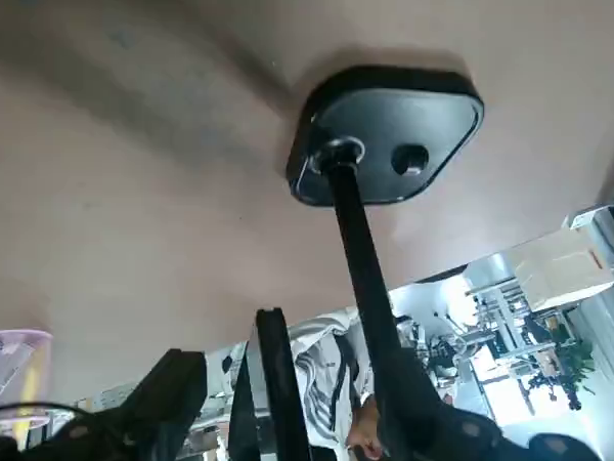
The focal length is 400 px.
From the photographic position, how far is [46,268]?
34.6cm

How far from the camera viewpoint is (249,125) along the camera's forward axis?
247mm

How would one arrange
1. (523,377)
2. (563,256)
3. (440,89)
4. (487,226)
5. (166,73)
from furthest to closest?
(523,377), (563,256), (487,226), (440,89), (166,73)

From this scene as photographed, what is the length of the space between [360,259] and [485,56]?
14.6 centimetres

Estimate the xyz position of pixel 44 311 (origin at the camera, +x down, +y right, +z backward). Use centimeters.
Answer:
(8.6, -27.8, -42.4)

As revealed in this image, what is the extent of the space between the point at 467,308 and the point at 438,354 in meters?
0.86

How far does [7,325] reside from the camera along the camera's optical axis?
432 mm

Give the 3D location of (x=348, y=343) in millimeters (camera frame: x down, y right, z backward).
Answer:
(323, 119, -1125)

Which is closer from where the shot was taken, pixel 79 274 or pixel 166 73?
pixel 166 73

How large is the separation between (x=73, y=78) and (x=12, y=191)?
0.11 meters

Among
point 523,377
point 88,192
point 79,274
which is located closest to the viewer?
point 88,192

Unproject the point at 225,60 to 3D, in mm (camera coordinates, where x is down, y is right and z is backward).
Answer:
(-86, -41, -203)

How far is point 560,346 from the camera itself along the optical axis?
5.09 meters

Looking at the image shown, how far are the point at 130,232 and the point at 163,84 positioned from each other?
156 mm

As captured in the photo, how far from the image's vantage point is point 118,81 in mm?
200

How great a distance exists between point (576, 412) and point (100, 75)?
253.06 inches

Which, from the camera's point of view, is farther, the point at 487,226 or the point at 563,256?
the point at 563,256

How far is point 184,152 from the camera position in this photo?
256mm

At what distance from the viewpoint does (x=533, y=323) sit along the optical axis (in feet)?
15.89

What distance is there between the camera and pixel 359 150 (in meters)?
0.27

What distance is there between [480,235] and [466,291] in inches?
168.84

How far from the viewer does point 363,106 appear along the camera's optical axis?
0.759 feet

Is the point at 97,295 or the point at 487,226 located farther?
the point at 487,226
